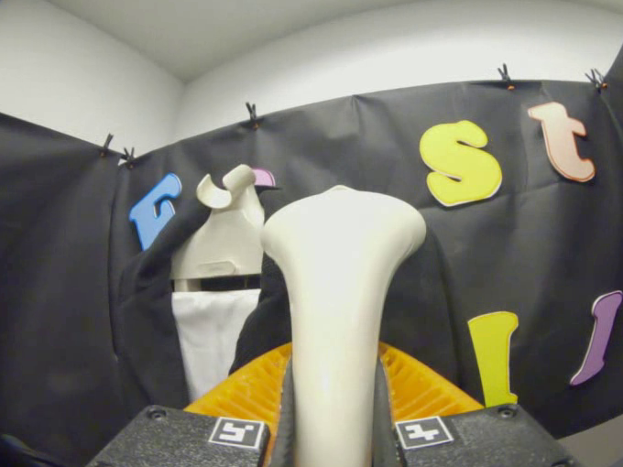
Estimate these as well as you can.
Q: Along the viewing direction, how far away is pixel (253,86) in mm?
A: 1378
Q: Which is closer to the camera if you compare pixel (109,122) and pixel (585,262)?
A: pixel (585,262)
Q: what depth is pixel (261,370) at
Give it in mm.
A: 111
Q: Quick one: depth of pixel (149,103) in mm?
A: 1576
Q: Distance of pixel (560,268) from the lens in mm?
A: 499
